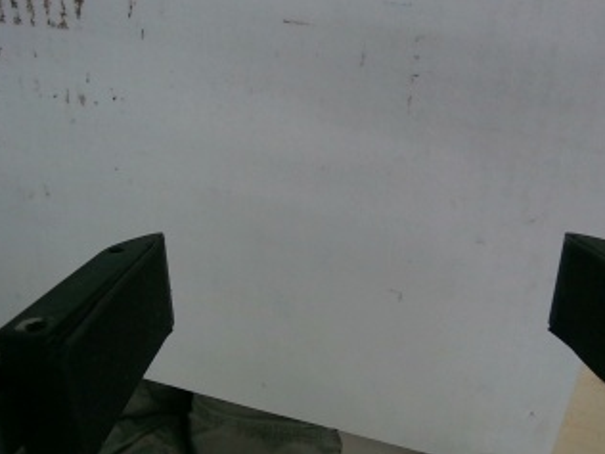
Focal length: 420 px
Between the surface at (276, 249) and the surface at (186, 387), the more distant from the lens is the surface at (186, 387).
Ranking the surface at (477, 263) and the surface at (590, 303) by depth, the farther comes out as the surface at (477, 263).
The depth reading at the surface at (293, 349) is 26.0 cm.
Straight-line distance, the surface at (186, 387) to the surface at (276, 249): 12.3 cm.
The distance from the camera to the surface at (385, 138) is 21.6 cm.
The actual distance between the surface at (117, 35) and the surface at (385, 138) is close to 16.4 cm.
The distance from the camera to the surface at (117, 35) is 24.2 cm.
